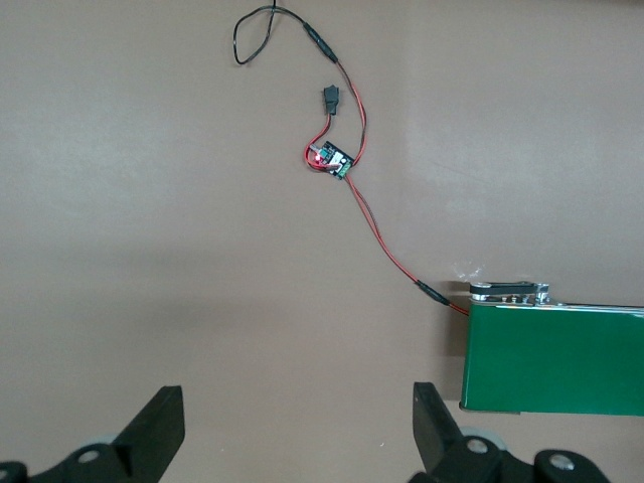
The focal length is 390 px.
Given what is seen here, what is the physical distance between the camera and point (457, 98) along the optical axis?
1.827 ft

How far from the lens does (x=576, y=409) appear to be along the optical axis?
0.54m

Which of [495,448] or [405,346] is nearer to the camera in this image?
[495,448]

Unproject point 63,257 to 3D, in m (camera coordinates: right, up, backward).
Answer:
(-0.389, -0.017, -0.575)

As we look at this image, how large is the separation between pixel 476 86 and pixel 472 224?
0.20 m

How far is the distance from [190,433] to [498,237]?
22.21 inches

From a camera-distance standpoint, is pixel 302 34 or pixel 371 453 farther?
pixel 371 453

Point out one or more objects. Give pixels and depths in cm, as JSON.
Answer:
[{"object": "wired circuit board", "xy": [333, 161], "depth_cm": 55.5}]

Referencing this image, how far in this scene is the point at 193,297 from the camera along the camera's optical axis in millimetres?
586

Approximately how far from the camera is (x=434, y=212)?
0.58 meters

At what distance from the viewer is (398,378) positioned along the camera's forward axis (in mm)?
606

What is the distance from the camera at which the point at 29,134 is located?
552 millimetres

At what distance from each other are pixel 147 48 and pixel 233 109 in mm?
145

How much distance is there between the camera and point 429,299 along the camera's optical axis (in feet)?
1.94

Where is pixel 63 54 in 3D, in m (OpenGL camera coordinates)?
(-0.366, 0.267, -0.541)

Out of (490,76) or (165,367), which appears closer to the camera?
(490,76)

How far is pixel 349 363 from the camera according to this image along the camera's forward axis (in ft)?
1.98

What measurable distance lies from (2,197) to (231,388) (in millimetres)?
439
